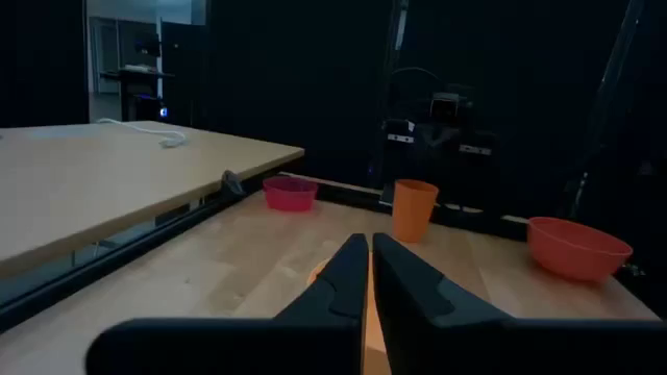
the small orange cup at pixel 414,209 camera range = 60cm
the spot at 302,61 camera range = 131cm
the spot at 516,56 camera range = 115cm
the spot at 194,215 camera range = 56cm
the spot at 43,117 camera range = 191cm
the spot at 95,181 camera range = 64cm
